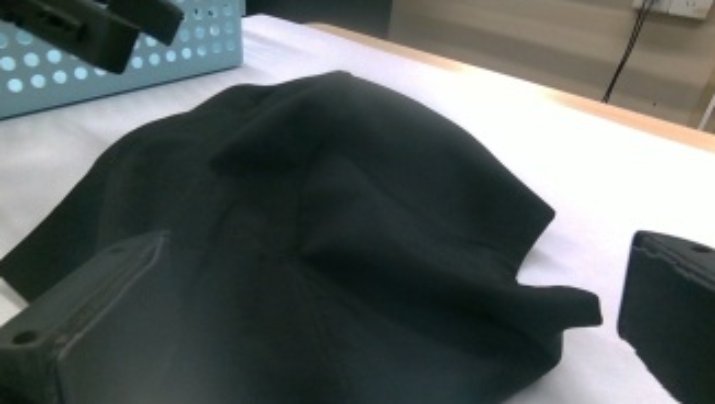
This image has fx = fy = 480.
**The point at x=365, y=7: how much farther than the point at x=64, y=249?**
1091mm

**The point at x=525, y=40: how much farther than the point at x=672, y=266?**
1371mm

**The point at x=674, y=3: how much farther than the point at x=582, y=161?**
849mm

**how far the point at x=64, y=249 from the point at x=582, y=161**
309mm

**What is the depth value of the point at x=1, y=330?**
60mm

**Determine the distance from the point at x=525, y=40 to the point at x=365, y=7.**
514mm

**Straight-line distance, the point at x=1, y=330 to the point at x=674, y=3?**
1477mm

